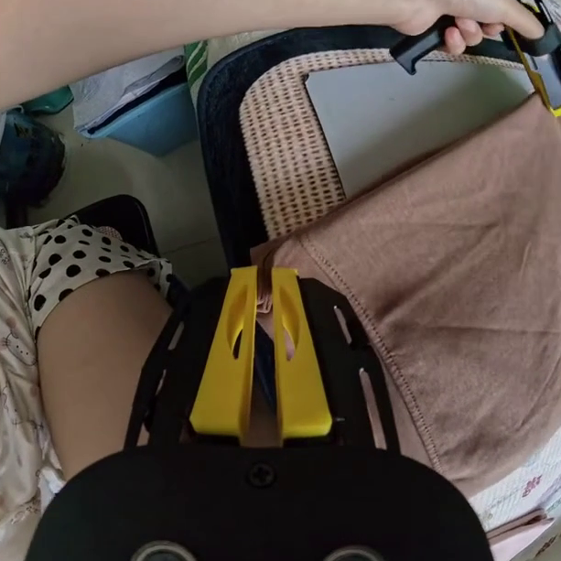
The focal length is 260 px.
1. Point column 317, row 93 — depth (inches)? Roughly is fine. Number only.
8
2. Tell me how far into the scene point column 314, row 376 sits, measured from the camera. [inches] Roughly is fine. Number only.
3
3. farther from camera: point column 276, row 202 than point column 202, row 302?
yes
